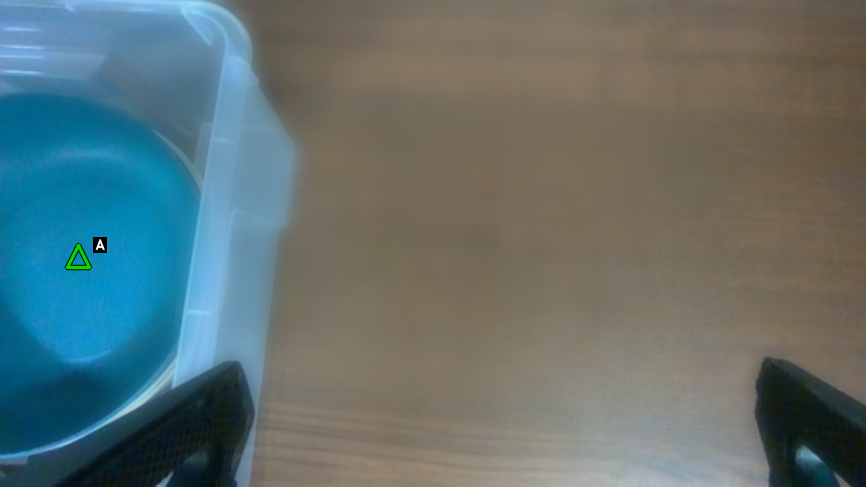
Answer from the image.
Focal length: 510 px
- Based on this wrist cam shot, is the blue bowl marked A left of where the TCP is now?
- Yep
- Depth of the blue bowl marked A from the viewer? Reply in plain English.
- Relative to the camera, the blue bowl marked A sits at a depth of 330 mm.
